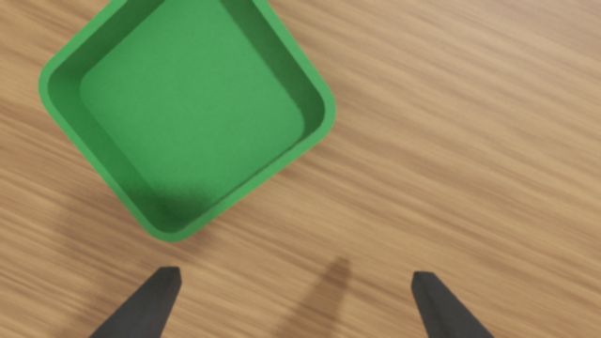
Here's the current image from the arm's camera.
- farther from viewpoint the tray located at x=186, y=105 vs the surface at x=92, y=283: the surface at x=92, y=283
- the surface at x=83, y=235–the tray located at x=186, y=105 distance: 0.085 metres
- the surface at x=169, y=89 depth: 0.147 metres
